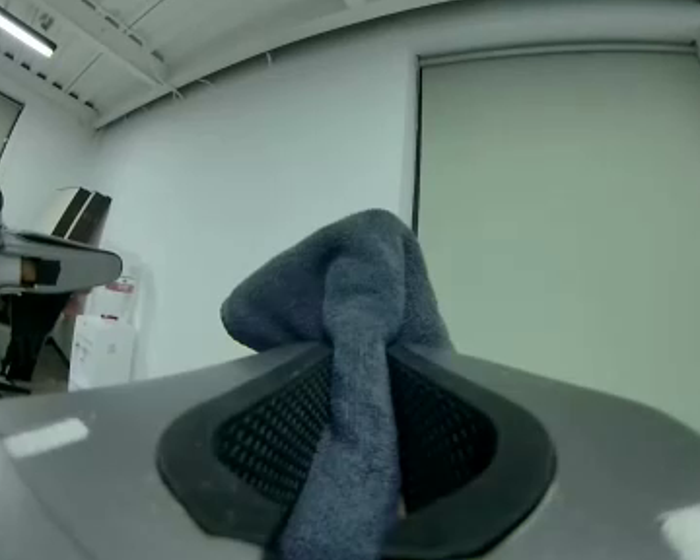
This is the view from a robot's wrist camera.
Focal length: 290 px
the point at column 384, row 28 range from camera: 113.2cm
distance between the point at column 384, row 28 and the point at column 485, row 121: 76.7cm
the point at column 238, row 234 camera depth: 137.6cm
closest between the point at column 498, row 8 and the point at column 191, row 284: the point at column 498, row 8
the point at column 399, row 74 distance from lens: 108.0cm
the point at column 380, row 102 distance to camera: 111.2cm
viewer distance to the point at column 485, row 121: 103.4cm
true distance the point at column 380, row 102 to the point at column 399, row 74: 16.9cm
